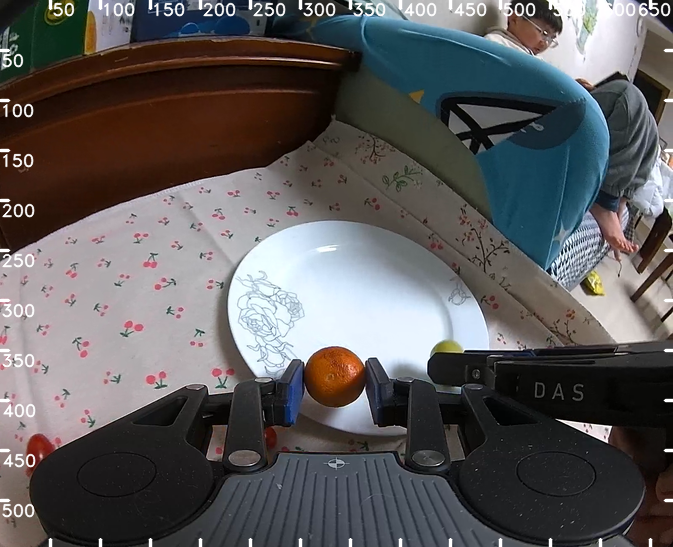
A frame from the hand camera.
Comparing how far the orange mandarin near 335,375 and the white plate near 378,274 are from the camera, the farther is the white plate.
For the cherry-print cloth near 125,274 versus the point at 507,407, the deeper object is the cherry-print cloth near 125,274.
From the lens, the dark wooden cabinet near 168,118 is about 25.8 centimeters away.
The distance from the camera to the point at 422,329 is 23.9 centimeters.
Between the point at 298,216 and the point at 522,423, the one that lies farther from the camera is the point at 298,216.
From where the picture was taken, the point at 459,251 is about 28.1 centimeters away.
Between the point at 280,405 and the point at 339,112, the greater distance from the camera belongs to the point at 339,112.
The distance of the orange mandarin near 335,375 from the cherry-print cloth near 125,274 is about 19.0 centimeters.
